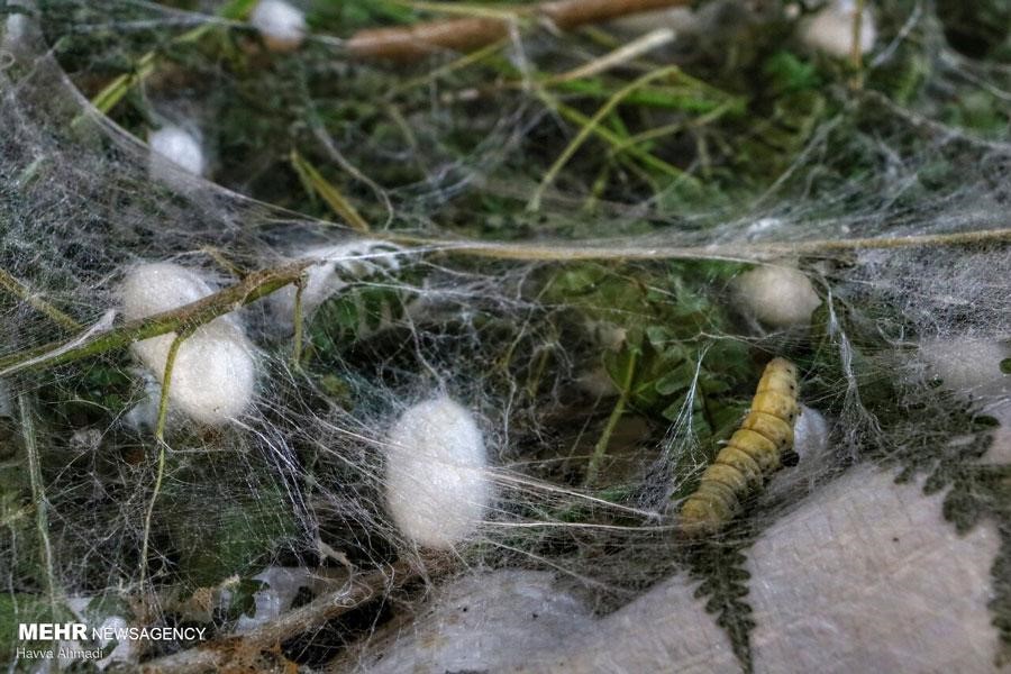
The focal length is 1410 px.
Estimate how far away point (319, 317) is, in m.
0.339
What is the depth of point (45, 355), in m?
0.305
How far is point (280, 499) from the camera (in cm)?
30.8
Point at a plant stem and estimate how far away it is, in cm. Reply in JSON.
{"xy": [161, 449], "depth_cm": 30.4}
